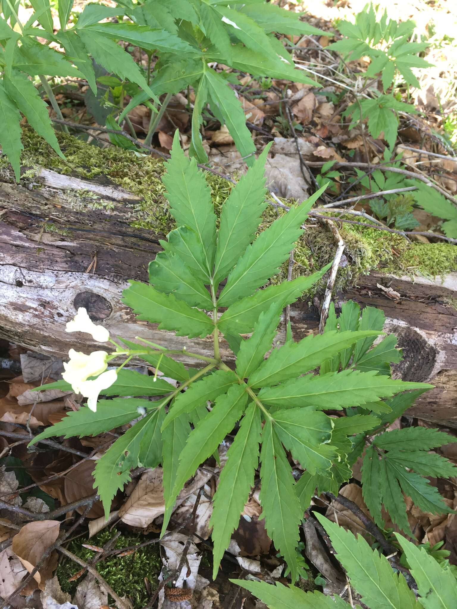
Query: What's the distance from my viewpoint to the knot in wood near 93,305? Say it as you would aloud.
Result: Three hundred fifty-two millimetres.
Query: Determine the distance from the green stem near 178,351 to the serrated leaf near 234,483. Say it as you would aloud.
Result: Seventy-eight millimetres.
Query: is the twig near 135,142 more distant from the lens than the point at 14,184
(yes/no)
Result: Yes.
